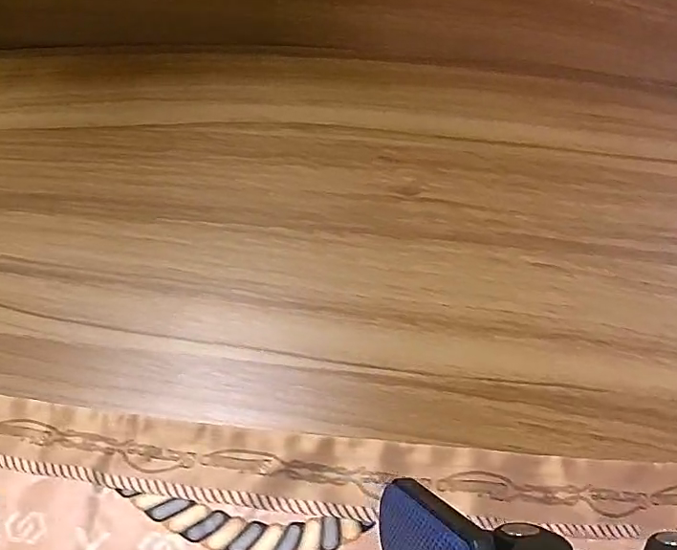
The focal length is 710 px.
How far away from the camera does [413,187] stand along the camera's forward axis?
400 millimetres

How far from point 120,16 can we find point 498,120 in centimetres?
28.7

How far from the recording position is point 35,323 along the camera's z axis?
1.045ft

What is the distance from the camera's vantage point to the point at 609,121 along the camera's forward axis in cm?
46.0

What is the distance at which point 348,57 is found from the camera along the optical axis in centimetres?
50.2

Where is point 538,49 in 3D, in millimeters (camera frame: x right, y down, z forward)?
(154, -165, 498)

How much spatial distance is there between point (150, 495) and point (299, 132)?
0.252 metres

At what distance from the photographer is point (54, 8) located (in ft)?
1.617

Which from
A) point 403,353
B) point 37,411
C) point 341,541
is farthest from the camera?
point 403,353

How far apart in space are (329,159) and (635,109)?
23.7 cm

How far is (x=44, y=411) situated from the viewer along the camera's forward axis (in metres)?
0.283

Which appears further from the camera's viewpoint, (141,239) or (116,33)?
(116,33)

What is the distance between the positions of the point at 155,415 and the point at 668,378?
238mm

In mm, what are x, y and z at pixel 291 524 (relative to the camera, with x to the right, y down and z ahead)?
(-15, 92, 253)

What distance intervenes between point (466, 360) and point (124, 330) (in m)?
0.157

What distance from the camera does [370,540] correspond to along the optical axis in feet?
0.818

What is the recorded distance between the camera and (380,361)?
313 millimetres

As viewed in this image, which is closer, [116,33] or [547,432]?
[547,432]

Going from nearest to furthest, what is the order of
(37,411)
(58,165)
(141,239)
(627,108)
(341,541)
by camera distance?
(341,541)
(37,411)
(141,239)
(58,165)
(627,108)

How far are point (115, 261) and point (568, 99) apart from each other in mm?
329

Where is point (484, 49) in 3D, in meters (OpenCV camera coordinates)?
(0.112, -0.164, 0.501)

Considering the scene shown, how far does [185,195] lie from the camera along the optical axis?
389 millimetres

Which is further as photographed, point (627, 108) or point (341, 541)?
point (627, 108)
